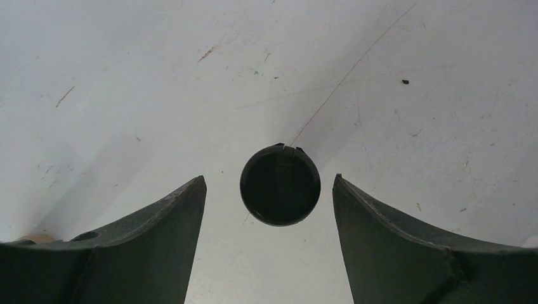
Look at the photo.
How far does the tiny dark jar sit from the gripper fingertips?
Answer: about 0.016m
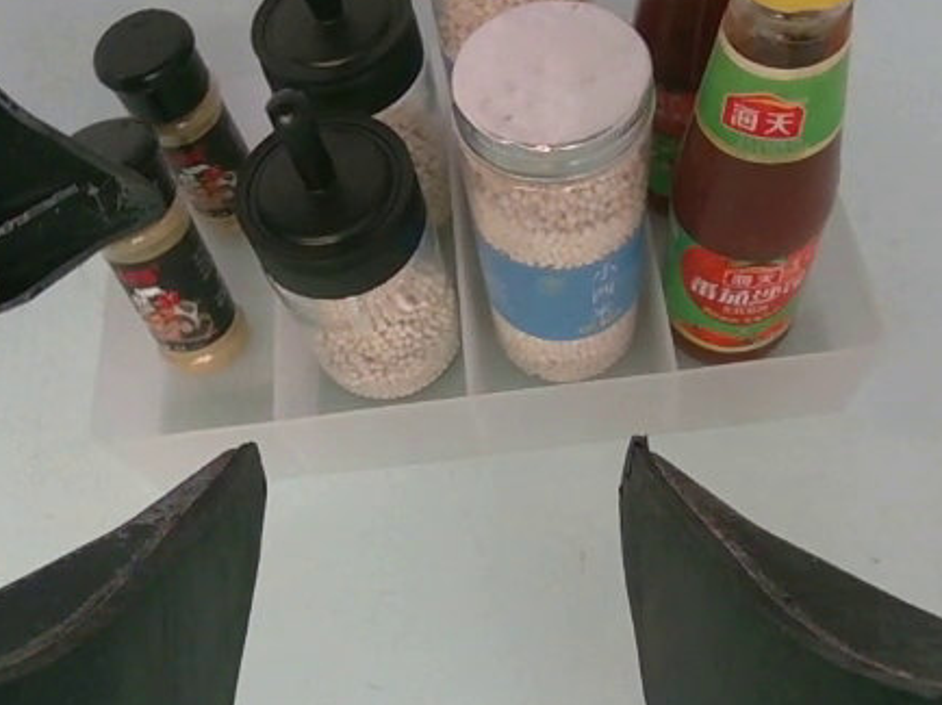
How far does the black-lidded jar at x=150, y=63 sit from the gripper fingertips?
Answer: about 0.267m
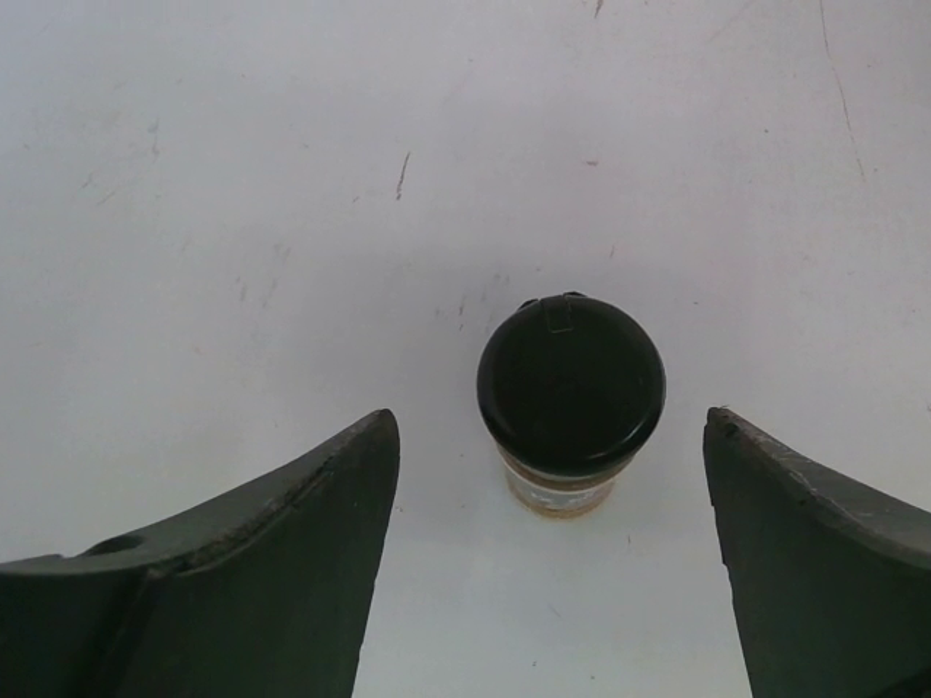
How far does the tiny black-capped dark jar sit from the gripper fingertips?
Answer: about 0.021m
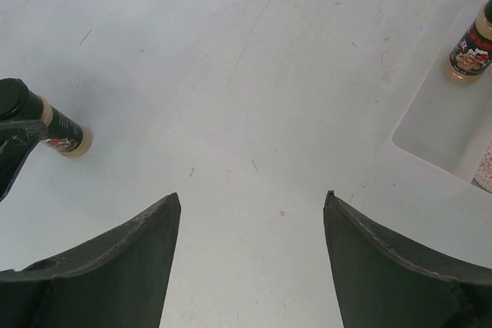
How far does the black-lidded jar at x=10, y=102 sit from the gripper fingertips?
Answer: about 0.246m
